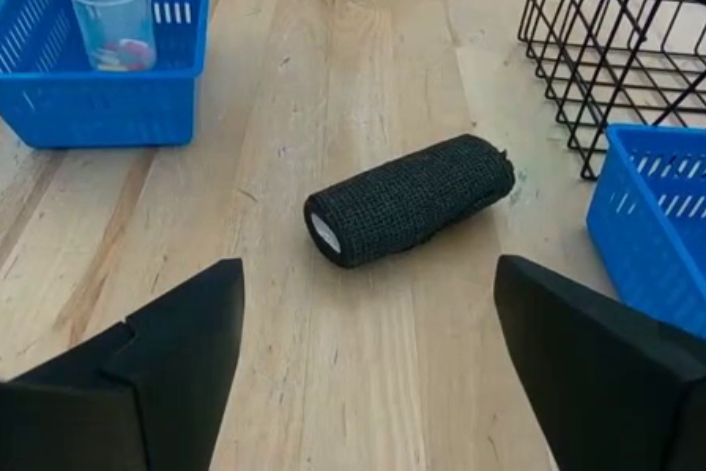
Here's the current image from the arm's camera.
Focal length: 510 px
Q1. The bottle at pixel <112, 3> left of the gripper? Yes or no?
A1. yes

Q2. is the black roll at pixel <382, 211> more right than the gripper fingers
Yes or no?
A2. yes

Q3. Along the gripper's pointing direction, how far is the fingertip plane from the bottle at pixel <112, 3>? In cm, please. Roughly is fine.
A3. 16

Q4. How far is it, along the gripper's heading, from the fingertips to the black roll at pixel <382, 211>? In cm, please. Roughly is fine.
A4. 12

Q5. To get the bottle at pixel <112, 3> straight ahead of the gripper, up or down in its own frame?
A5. up

